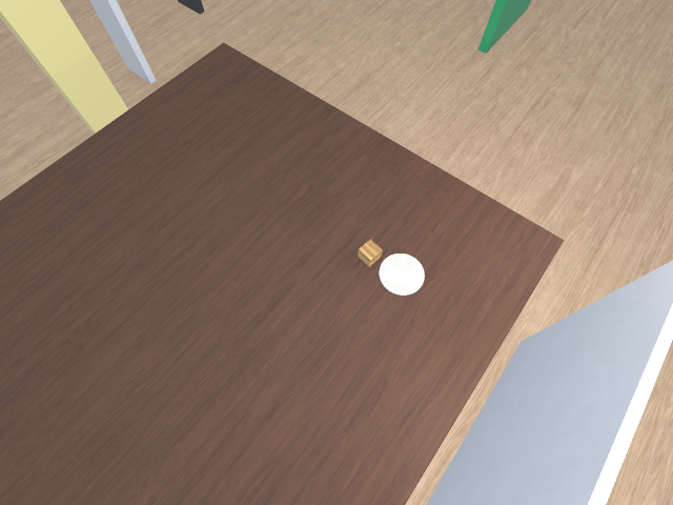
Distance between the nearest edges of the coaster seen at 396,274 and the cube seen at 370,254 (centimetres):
1.1
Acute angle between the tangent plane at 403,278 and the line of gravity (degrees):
90
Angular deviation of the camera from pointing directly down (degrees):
26
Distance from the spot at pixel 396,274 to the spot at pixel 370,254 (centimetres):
7.8
